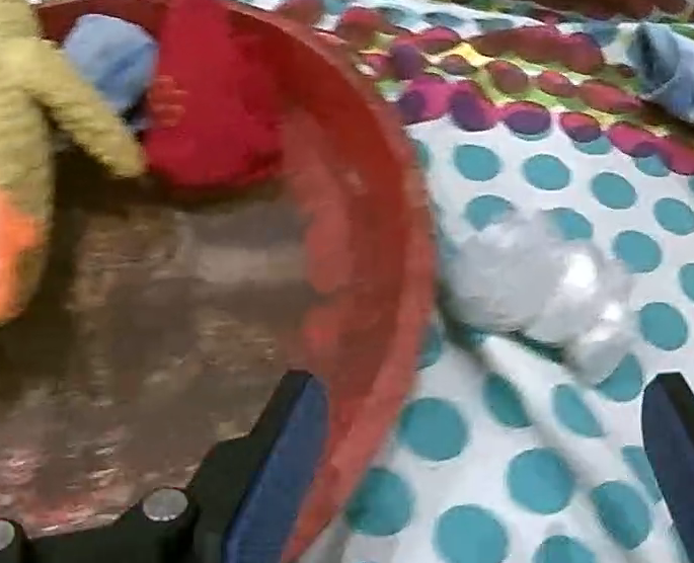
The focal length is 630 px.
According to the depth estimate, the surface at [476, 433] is 8.7 inches from the camera.
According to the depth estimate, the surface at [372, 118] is 10.4 inches from the camera.
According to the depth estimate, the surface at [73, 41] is 11.2 inches from the camera.
